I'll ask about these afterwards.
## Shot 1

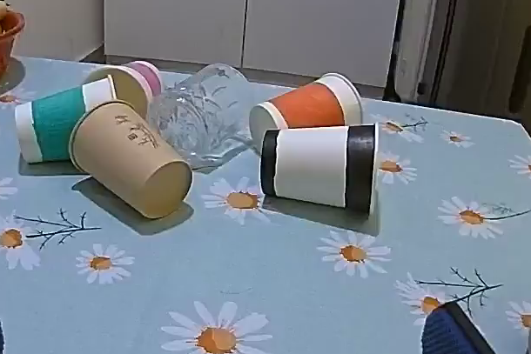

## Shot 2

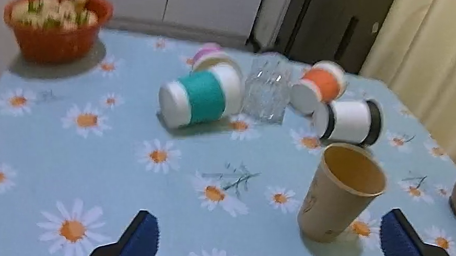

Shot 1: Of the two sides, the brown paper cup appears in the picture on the left.
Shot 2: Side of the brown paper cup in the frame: right.
